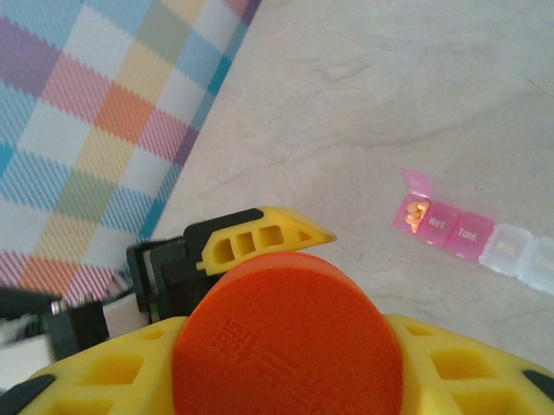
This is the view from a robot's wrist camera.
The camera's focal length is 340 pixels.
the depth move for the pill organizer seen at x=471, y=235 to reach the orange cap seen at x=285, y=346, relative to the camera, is closer
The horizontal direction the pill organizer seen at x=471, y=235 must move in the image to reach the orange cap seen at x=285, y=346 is left.
